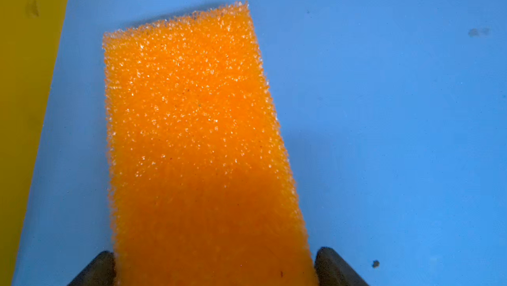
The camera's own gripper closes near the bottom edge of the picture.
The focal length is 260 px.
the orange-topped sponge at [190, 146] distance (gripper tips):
4.2 cm
